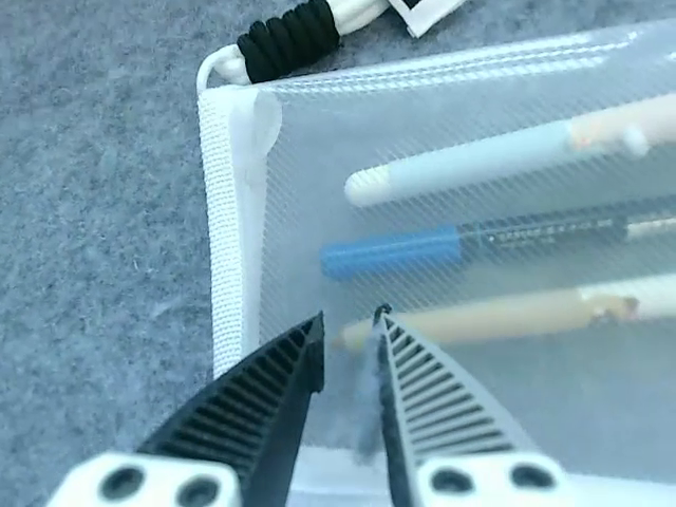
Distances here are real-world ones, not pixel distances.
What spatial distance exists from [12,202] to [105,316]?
0.266ft

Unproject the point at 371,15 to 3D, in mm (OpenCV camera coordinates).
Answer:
(11, -87, 176)

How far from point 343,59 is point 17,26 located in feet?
0.618

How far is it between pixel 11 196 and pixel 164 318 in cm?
10.8

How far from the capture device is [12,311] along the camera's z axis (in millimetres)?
221

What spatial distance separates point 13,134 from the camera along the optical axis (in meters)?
0.239

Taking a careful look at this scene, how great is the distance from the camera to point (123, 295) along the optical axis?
0.678ft

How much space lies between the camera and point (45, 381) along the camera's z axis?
210 mm

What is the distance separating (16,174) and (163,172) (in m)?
0.083

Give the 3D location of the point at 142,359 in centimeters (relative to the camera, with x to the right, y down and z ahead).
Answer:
(-8.2, 4.4, 19.9)

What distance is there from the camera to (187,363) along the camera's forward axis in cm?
19.3

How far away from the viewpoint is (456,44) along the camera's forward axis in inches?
6.83

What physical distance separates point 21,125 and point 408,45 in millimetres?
194

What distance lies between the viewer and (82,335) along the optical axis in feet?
0.685

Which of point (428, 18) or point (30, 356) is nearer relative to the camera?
point (428, 18)

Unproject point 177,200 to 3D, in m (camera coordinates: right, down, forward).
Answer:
(-0.070, -0.023, 0.207)

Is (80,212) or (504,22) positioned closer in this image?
(504,22)

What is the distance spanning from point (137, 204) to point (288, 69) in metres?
0.090

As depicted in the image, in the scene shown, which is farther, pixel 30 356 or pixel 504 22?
pixel 30 356

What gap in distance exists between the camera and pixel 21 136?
23.7 centimetres

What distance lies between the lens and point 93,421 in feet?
0.659
